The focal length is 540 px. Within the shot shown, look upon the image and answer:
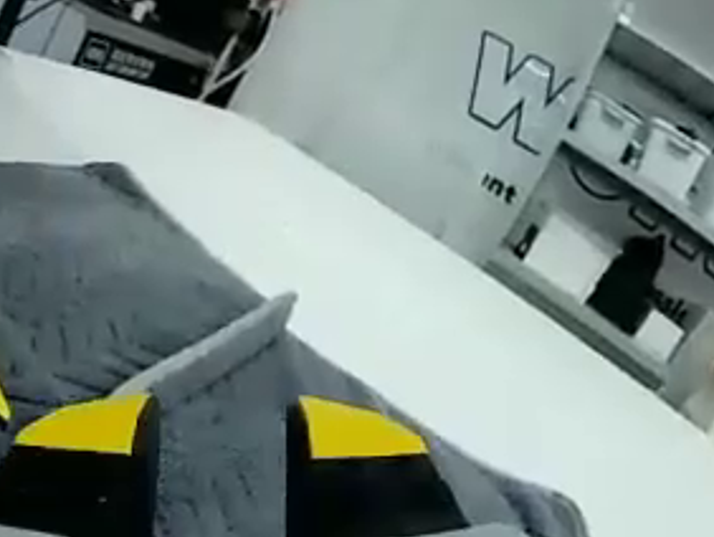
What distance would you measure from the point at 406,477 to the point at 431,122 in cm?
288.8

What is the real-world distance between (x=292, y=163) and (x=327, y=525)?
959 mm

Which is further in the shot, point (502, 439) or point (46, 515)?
point (502, 439)

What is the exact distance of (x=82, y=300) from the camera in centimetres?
25.9

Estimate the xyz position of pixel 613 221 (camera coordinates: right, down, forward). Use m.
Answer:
(1.393, -0.172, 2.637)

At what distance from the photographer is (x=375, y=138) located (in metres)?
2.873

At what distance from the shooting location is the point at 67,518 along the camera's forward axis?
67 millimetres

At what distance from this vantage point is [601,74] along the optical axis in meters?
2.429

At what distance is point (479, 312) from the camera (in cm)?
79.0

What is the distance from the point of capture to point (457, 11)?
2678 millimetres

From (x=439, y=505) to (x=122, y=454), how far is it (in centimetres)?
5.4

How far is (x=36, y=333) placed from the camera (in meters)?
0.215

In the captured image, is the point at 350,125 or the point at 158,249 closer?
the point at 158,249

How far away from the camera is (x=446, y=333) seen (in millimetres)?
607

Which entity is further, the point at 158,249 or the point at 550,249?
the point at 550,249

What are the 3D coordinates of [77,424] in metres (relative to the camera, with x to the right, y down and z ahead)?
(-0.051, 0.033, 0.091)

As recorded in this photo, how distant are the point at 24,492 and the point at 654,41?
243.6 cm

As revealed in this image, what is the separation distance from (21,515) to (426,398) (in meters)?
0.381

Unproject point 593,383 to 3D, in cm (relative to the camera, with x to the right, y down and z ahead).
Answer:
(39.9, 20.3, 81.7)

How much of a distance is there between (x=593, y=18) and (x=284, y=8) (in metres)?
1.800

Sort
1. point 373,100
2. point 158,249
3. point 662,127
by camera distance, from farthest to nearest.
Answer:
1. point 373,100
2. point 662,127
3. point 158,249

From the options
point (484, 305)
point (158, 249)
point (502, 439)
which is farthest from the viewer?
point (484, 305)

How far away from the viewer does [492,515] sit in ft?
1.053
